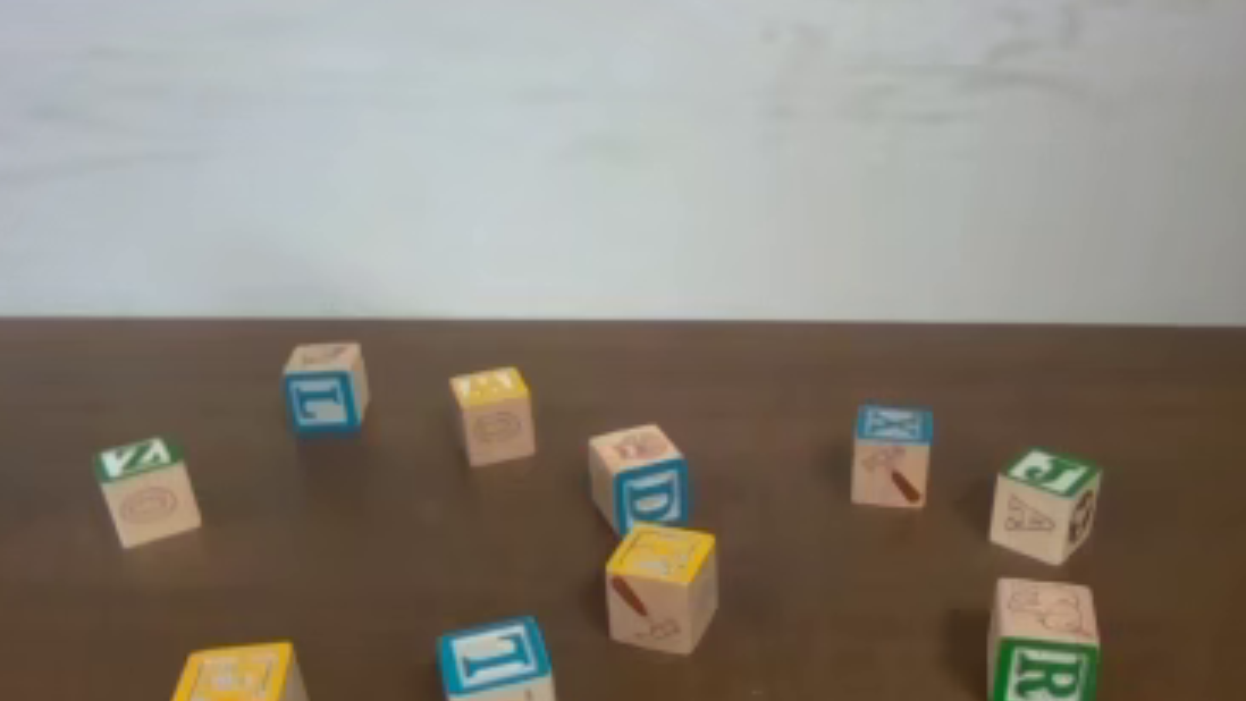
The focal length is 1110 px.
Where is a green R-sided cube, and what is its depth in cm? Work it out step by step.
Location: (1040, 665)
Edges: (988, 648), (1097, 648)
Span in pixels = 1097 − 988 = 109 px
True span ≈ 3.2 cm
Distance from the camera = focal length × true span ÷ span in pixels = 1110 × 3.2 ÷ 109 = 32.6 cm
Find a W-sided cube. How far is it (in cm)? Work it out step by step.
Location: (1050, 481)
Edges: (1032, 555), (1057, 456)
Span in pixels = √((1057 − 1032)² + (555 − 456)²) = 102 px
True span ≈ 3.8 cm
Distance from the camera = focal length × true span ÷ span in pixels = 1110 × 3.8 ÷ 102 = 41.4 cm
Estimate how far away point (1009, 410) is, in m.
0.53
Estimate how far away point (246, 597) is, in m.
0.40
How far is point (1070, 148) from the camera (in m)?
0.56
